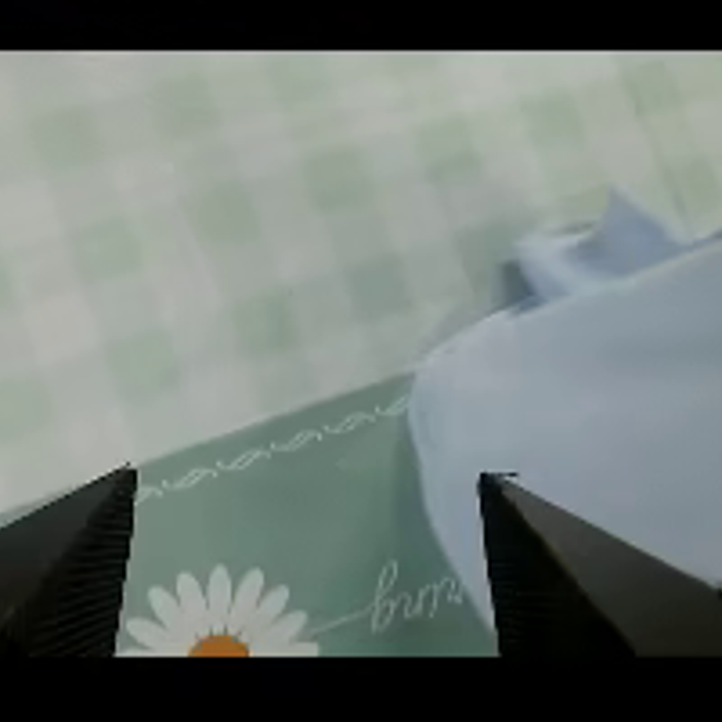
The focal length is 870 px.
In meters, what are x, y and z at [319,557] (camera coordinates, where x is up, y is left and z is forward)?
(-0.118, 0.025, 0.520)

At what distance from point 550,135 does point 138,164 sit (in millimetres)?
269

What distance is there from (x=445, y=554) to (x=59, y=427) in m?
0.244

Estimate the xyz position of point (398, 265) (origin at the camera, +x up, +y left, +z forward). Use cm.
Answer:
(6.1, -2.4, 55.1)

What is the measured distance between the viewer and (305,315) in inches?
21.09

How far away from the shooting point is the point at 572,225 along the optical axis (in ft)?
1.892

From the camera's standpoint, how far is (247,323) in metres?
0.529

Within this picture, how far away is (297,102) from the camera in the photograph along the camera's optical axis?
0.554 metres

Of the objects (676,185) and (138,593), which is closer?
(138,593)

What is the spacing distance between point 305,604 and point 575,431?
20.2 cm

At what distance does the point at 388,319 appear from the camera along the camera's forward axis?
545 millimetres

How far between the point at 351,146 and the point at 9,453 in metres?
0.282

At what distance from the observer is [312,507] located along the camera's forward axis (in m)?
0.522

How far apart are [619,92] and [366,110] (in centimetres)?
17.5

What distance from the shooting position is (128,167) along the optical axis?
0.529m

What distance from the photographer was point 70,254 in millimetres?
515

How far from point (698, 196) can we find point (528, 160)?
0.396 ft

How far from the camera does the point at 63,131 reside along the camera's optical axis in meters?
0.525

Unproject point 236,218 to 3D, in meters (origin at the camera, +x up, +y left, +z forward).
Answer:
(0.089, 0.077, 0.536)
